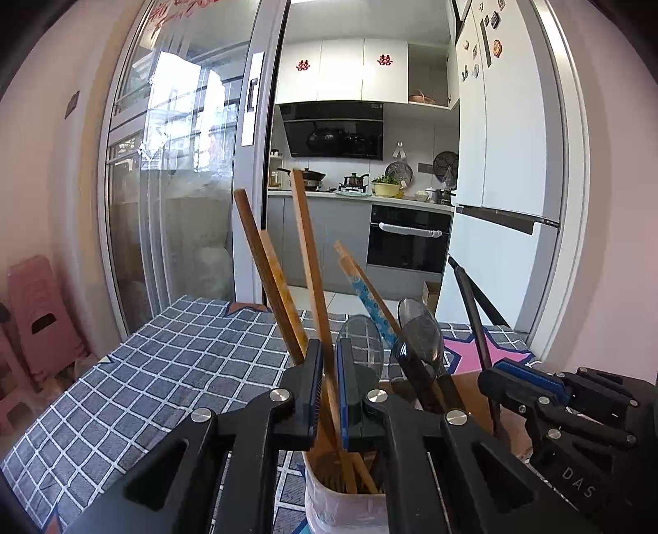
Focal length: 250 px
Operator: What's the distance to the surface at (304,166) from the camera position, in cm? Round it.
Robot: 222 centimeters
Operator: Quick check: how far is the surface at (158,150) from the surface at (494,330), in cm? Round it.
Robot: 91 centimeters
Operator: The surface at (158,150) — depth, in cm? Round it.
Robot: 48 centimeters
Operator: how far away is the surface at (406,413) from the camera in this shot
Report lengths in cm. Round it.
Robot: 7 centimeters
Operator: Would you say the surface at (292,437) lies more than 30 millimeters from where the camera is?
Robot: yep
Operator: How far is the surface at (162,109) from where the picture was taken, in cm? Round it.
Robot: 44 centimeters
